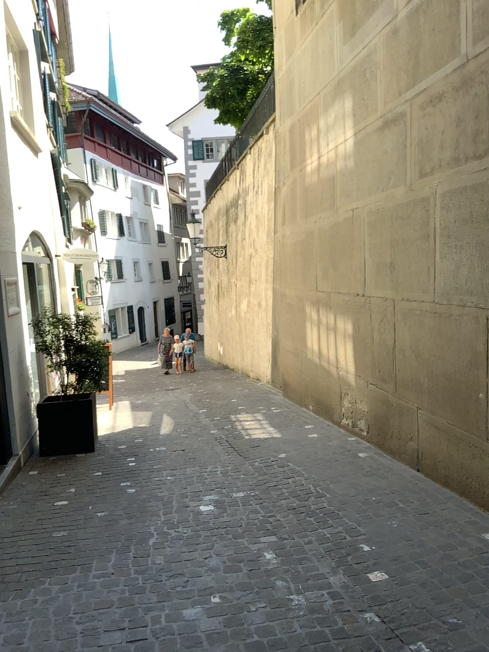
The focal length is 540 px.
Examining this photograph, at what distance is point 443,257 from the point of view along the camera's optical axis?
158 inches

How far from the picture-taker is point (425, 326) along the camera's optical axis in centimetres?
435

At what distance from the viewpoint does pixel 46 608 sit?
2.84 m

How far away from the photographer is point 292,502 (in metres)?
4.21

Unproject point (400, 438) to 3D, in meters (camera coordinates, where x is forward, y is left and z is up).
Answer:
(4.93, -1.40, -1.03)

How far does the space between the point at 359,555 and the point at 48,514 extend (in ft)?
7.93

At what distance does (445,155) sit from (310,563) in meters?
2.92

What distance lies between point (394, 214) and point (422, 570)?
2.94m

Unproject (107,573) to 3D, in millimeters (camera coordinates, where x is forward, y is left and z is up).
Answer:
(3195, 814, -1463)

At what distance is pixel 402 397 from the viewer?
483 cm

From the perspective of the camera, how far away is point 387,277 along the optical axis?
4980 millimetres

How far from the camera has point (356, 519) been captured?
378cm

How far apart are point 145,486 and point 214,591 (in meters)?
1.96

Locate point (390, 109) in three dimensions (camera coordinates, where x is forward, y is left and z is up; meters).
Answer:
(4.79, -1.27, 1.89)

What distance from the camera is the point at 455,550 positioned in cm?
319

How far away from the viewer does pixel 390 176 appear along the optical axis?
15.9 feet

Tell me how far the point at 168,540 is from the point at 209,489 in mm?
999
